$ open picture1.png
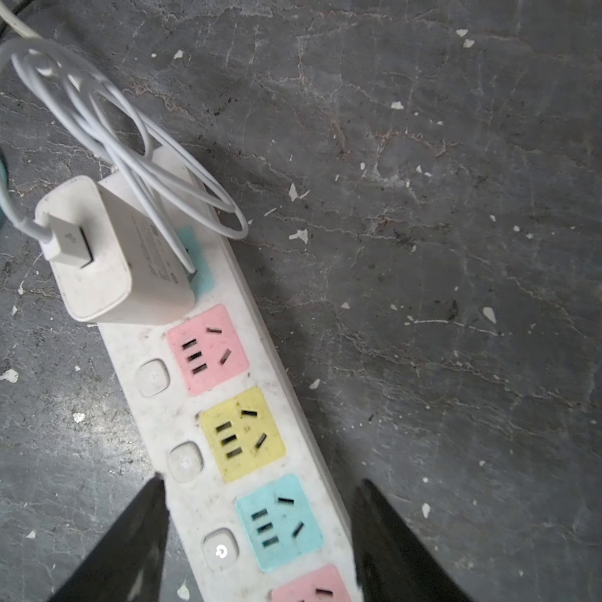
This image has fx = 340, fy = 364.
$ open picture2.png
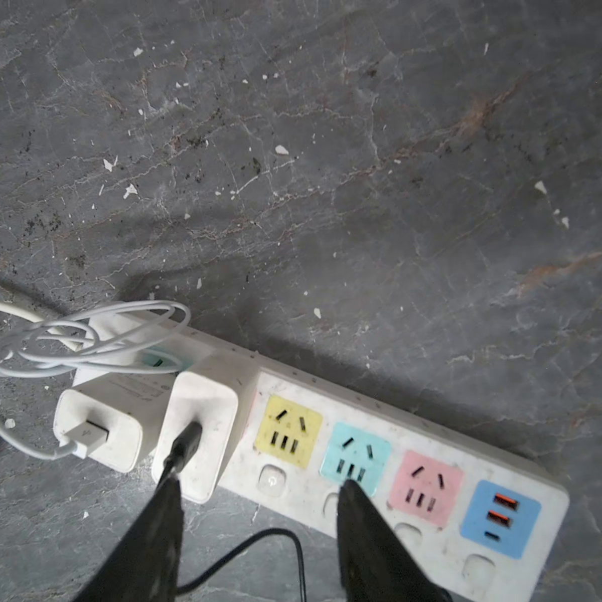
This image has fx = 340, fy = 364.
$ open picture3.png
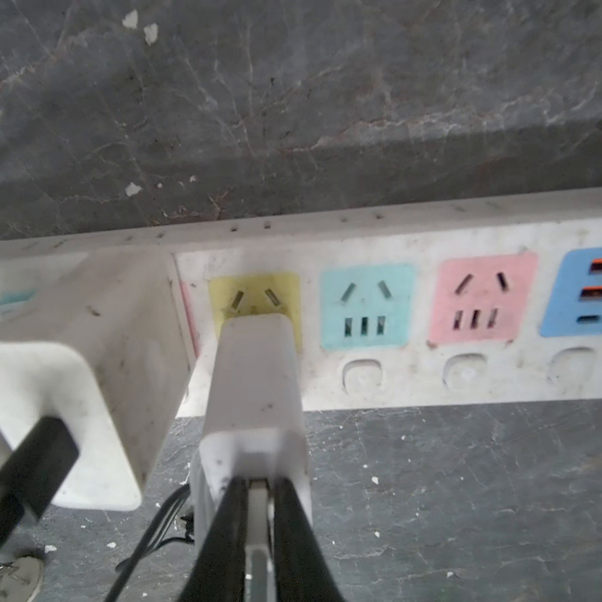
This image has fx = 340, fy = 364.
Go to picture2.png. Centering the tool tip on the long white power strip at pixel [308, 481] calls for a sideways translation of 26 millimeters right.
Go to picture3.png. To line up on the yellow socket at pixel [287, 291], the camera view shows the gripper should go up.
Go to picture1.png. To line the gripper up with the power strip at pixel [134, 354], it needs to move 67 millimeters left.
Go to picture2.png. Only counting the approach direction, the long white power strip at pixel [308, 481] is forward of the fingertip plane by 75 millimeters.
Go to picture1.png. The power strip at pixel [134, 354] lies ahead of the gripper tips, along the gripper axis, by 79 millimeters.
